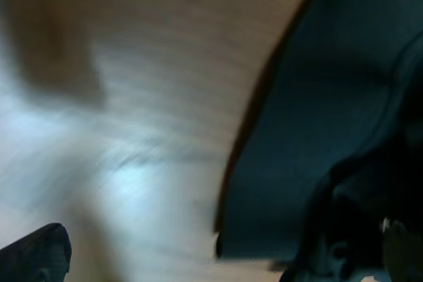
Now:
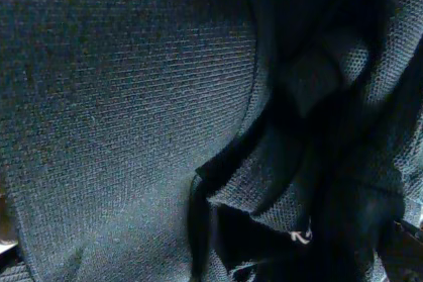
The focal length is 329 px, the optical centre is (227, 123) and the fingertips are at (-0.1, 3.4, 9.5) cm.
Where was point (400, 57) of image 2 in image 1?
out of view
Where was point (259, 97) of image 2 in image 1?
[381, 133]
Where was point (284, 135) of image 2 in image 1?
[390, 163]
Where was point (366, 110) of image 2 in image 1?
out of view
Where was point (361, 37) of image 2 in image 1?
out of view
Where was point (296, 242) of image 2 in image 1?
[382, 234]
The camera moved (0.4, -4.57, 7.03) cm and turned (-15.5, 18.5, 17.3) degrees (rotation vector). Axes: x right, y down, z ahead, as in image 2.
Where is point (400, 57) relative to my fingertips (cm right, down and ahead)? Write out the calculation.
In image 1: out of view, so can't triangulate
Depth ≈ 8.4 cm
Right of the camera = (x − centre x) × depth ÷ focal length = (400 − 227) × 8.4 ÷ 329 = 4.4 cm
Down from the camera = (y − centre y) × depth ÷ focal length = (57 − 123) × 8.4 ÷ 329 = -1.7 cm
Offset = (right, down, depth) − fingertips = (4.4, -1.7, 8.4) − (-0.1, 3.4, 9.5) = (4.5, -5.1, -1.1) cm
Between the fingers? no
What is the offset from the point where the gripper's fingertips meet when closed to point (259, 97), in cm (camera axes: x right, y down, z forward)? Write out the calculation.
In image 1: (381, 133)
Lens distortion: small
With the camera's turn undone = (381, 133) rotated by (15.5, -18.5, -17.3) degrees = (253, 17)
Parallax in y = 17 − 97 = -80 px
Pixels from centre = 17 − 123 = -106 px
Depth = (focal length × move down − pixels from centre × move ahead) ÷ parallax = (329 × (-4.57) − (-106) × 7.03) ÷ (-80) = (-1503.53 − (-745.18)) ÷ (-80) = -758.35 ÷ (-80) = 9.5 cm
Right of the camera = (x − centre x) × depth ÷ focal length = (259 − 227) × 9.5 ÷ 329 = 0.9 cm
Down from the camera = (y − centre y) × depth ÷ focal length = (97 − 123) × 9.5 ÷ 329 = -0.8 cm
Offset = (right, down, depth) − fingertips = (0.9, -0.8, 9.5) − (-0.1, 3.4, 9.5) = (1.0, -4.2, 0.0) cm
Between the fingers? no
